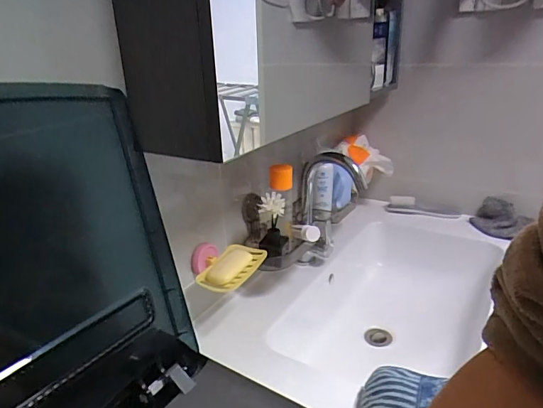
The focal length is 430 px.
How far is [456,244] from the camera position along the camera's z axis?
1.069 meters

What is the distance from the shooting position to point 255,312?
33.23 inches

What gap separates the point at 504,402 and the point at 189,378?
0.326 metres

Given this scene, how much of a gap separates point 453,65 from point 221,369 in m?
0.825

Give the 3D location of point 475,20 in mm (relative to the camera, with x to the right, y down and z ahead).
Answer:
(419, -374, 871)

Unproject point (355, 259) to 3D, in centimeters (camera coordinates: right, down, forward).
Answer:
(20.5, 13.7, 104.1)

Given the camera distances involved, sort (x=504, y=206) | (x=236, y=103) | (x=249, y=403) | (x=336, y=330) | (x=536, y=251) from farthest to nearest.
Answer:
(x=236, y=103) → (x=504, y=206) → (x=336, y=330) → (x=249, y=403) → (x=536, y=251)

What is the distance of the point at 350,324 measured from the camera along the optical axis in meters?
0.937

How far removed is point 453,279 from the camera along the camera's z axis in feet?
3.407

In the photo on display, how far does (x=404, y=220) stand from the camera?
1.147 meters

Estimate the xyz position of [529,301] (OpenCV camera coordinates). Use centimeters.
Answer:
(14.9, 5.7, 24.6)

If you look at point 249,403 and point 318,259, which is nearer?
point 249,403

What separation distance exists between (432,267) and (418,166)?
0.274 meters

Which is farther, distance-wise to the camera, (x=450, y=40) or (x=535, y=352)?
(x=450, y=40)

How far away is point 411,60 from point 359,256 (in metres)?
0.548

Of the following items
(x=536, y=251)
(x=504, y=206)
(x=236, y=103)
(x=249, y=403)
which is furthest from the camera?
(x=236, y=103)

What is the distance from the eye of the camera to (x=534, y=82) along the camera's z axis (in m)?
0.902

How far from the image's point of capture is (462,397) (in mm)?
287

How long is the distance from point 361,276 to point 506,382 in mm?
758

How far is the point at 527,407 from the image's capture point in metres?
0.271

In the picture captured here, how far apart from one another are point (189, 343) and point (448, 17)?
931mm

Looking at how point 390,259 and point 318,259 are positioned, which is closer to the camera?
point 318,259

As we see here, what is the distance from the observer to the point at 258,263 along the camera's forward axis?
70.9 centimetres
